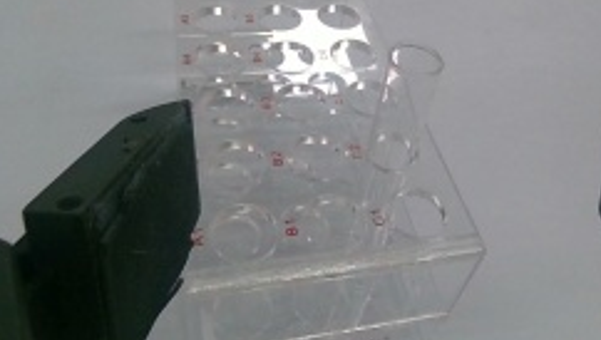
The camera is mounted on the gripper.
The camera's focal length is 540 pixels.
At what distance from the camera does point (517, 313) appear? Tell me briefly.
=> The range from the camera to point (517, 313) is 21.0 cm.
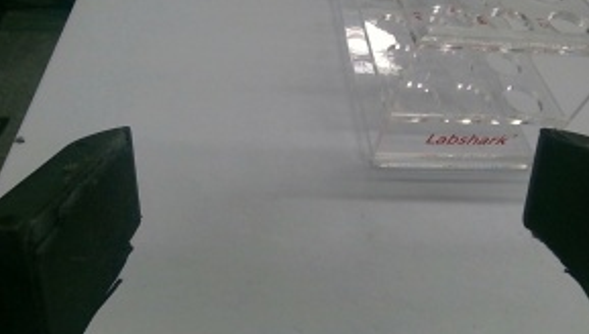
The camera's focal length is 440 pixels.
At what distance from the camera does point (164, 249) appear? Tell me briefly.
=> The range from the camera to point (164, 249) is 16.8 cm.
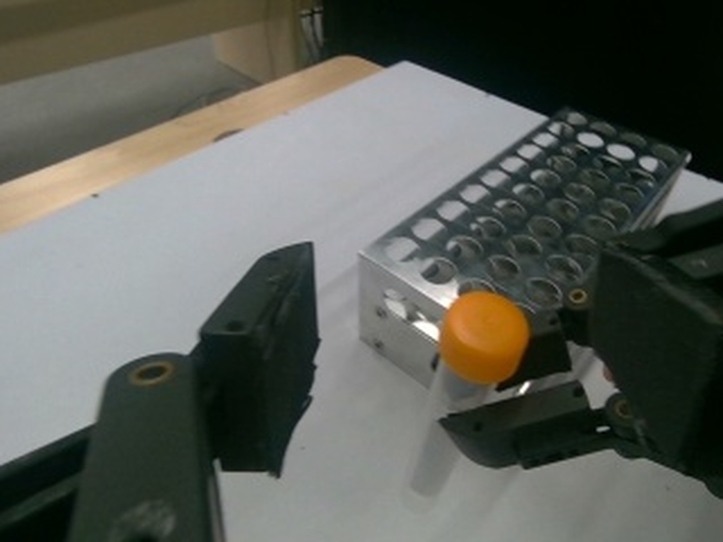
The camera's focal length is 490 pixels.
At what distance from the camera does point (265, 436) appear? Tell me briefly.
=> The range from the camera to point (265, 436) is 7.4 cm.
